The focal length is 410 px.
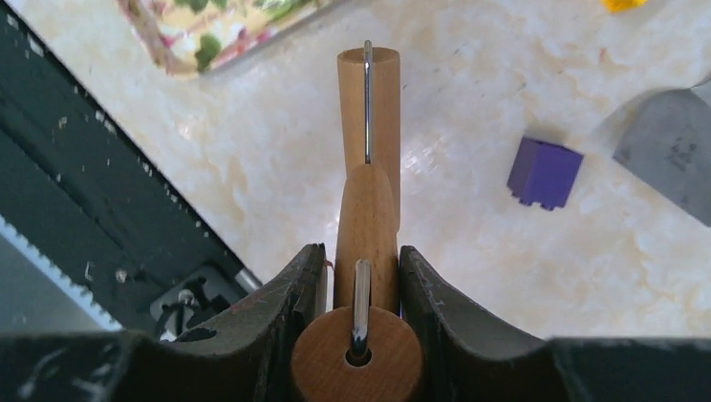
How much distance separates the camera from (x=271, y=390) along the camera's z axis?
0.076 metres

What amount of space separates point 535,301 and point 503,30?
8.32 inches

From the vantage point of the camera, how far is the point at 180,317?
0.338m

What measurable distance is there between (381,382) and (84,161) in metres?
0.314

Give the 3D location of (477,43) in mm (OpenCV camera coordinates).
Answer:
(82, -106, 272)

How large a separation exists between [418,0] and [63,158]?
27.6 centimetres

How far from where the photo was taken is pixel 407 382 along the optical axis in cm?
7.7

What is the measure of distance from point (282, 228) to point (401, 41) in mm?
162

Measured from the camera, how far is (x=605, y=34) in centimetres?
26.6

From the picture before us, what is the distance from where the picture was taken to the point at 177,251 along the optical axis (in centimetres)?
32.7

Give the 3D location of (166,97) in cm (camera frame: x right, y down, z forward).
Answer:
(-13.2, -7.2, 29.3)

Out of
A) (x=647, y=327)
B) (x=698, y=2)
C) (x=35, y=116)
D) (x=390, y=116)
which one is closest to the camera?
(x=390, y=116)

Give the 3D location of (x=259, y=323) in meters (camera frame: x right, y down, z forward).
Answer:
(-0.018, 0.024, 0.081)

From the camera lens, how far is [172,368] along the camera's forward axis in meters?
0.043

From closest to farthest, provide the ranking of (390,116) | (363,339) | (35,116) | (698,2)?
1. (363,339)
2. (390,116)
3. (698,2)
4. (35,116)

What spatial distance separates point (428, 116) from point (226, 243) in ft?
0.597

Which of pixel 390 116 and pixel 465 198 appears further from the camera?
pixel 465 198

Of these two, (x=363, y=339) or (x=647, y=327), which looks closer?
(x=363, y=339)

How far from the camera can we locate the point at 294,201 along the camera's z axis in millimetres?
313

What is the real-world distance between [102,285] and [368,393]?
0.329 meters

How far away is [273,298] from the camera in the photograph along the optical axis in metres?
0.096

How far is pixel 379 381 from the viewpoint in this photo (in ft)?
0.255

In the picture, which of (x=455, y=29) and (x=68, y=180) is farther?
(x=68, y=180)
